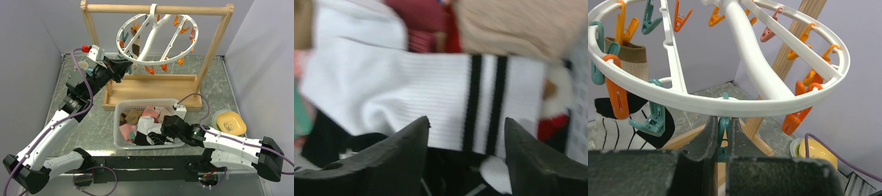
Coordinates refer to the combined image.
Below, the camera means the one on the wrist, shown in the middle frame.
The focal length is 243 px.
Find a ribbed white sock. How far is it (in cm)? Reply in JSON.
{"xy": [426, 95], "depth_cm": 17.1}
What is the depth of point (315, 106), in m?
0.207
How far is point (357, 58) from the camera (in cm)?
16.6
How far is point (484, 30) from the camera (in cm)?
15.3
